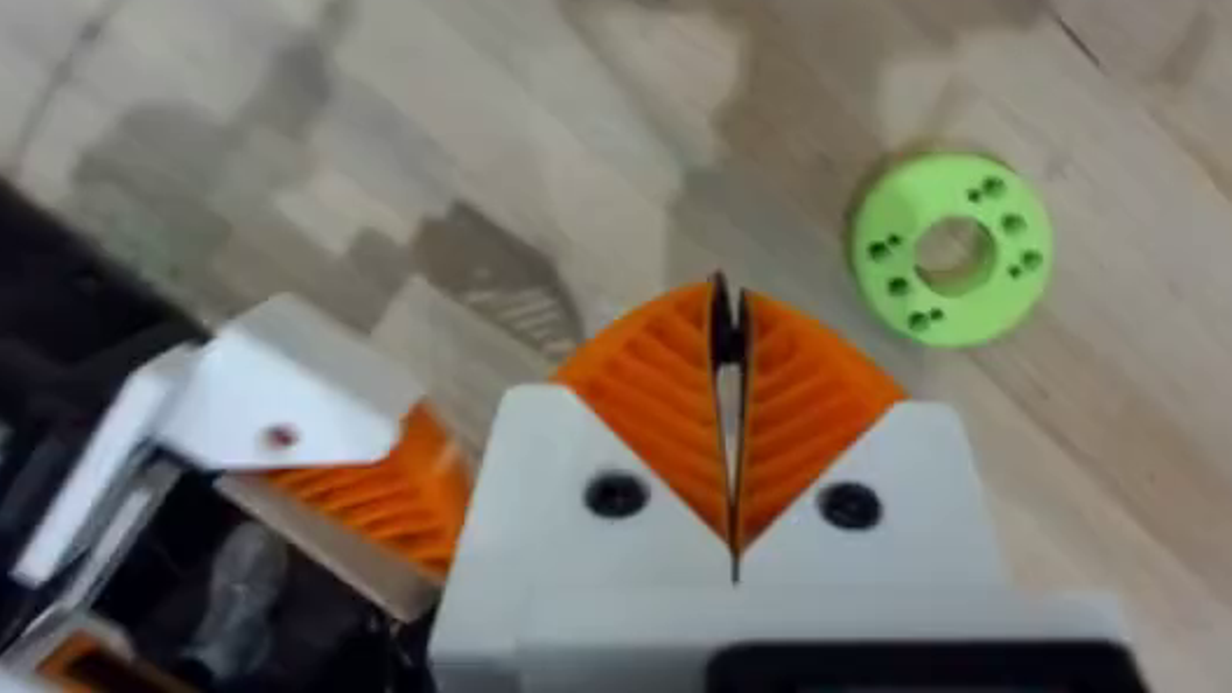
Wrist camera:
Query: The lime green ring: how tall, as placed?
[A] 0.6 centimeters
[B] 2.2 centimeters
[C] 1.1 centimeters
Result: [B]
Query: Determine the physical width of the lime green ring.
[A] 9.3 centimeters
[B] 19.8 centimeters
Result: [A]
